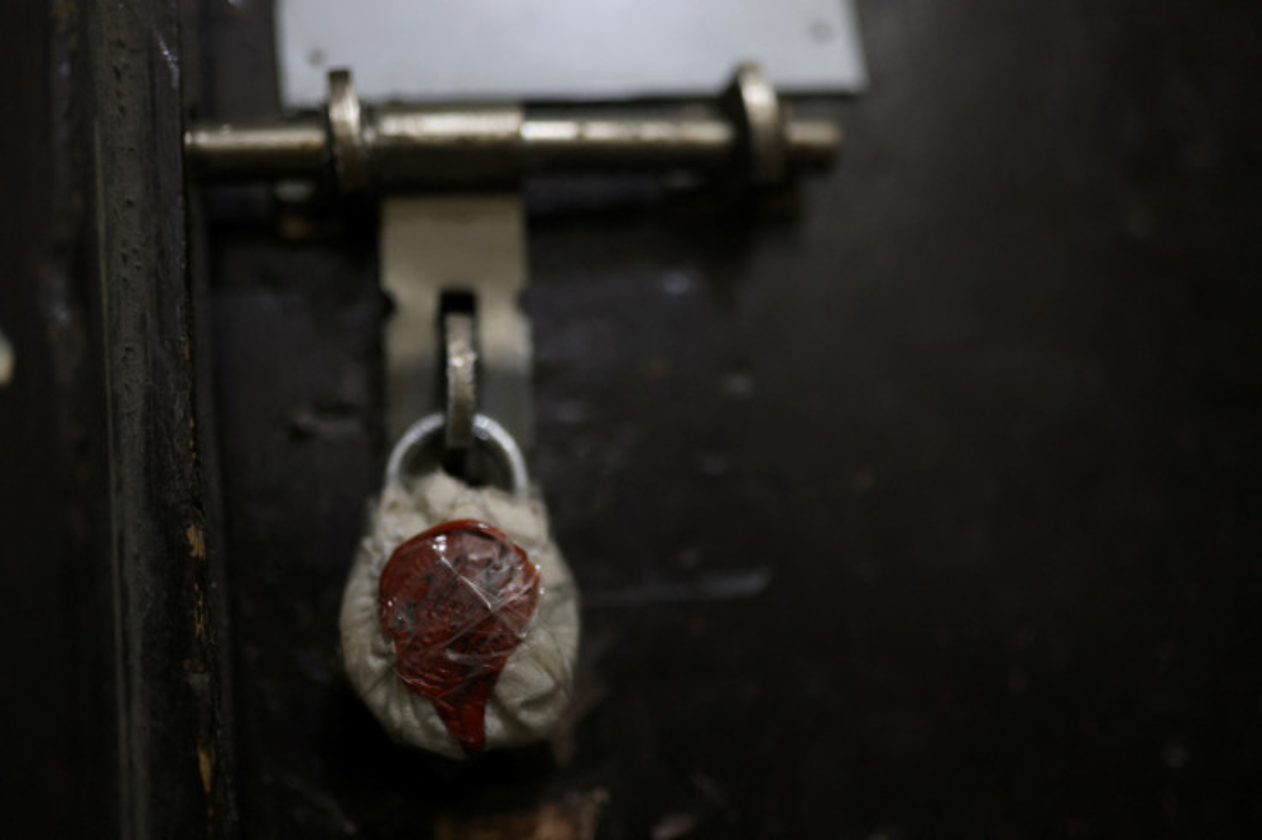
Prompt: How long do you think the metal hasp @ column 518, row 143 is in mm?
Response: ~186 millimeters

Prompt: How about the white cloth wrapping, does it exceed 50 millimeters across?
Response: yes

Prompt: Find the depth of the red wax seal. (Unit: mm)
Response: ~339 millimeters

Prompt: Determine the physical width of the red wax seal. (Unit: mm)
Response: ~37 millimeters

